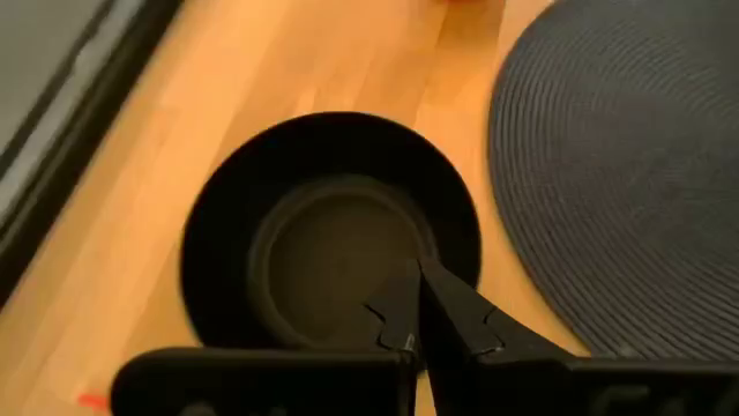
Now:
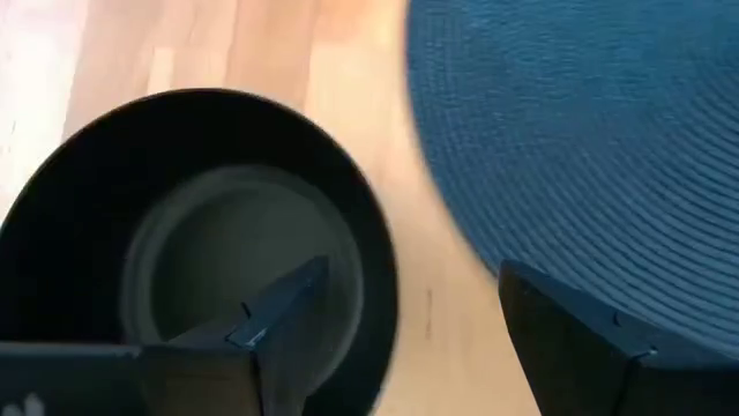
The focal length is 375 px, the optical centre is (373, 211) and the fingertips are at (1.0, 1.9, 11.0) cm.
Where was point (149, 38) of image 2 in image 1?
[299, 82]
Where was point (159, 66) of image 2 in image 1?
[303, 102]
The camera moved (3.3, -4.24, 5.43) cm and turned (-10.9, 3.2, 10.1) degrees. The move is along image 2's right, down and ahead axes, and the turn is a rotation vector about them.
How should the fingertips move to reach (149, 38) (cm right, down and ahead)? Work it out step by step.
Same point in image 1: (299, 82)
Lens distortion: small
Corrected for the turn = (299, 82) rotated by (10.9, -3.2, -10.1) degrees = (239, 12)
Shift in x = 239 - 149 = 90 px
Pixels from centre = 239 - 373 = -134 px
Depth = (focal length × move right - pixels from centre × move ahead) / shift = (375 × 3.3 - (-134) × 5.43) / 90 = (1237.5 - (-727.62)) / 90 = 1965.12 / 90 = 21.8 cm
Right of the camera ≈ -13.1 cm
Down from the camera ≈ -10.2 cm
From the fingertips = (right, down, depth) - fingertips = (-13.1, -10.2, 21.8) - (1.0, 1.9, 11.0) = (-14.1, -12.1, 10.8) cm
Between the fingers? no
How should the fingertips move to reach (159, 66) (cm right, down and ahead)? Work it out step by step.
Same point in image 1: (303, 102)
Lens distortion: small
Corrected for the turn = (303, 102) rotated by (10.9, -3.2, -10.1) degrees = (249, 35)
Shift in x = 249 - 159 = 90 px
Pixels from centre = 249 - 373 = -124 px
Depth = (focal length × move right - pixels from centre × move ahead) / shift = (375 × 3.3 - (-124) × 5.43) / 90 = (1237.5 - (-673.32)) / 90 = 1910.82 / 90 = 21.2 cm
Right of the camera = (x - centre x) × depth / focal length = (159 - 373) × 21.2 / 375 = -12.1 cm
Down from the camera = (y - centre y) × depth / focal length = (66 - 211) × 21.2 / 375 = -8.2 cm
From the fingertips = (right, down, depth) - fingertips = (-12.1, -8.2, 21.2) - (1.0, 1.9, 11.0) = (-13.1, -10.1, 10.2) cm
Between the fingers? no
